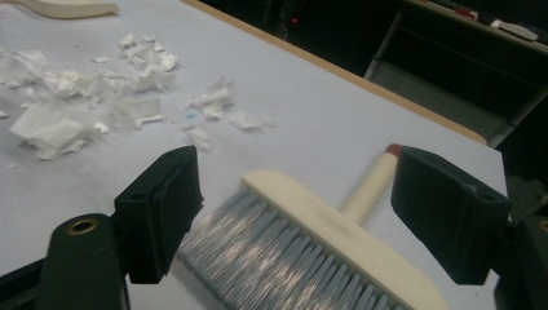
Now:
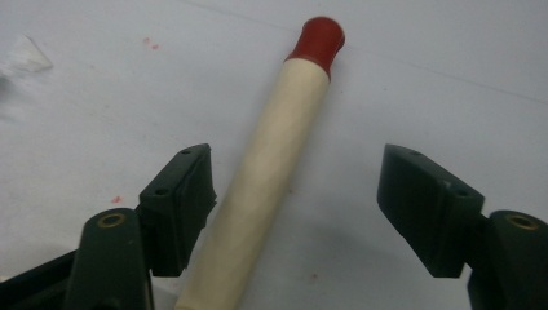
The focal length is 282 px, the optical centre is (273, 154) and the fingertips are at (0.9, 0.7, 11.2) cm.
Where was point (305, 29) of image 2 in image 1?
[388, 147]
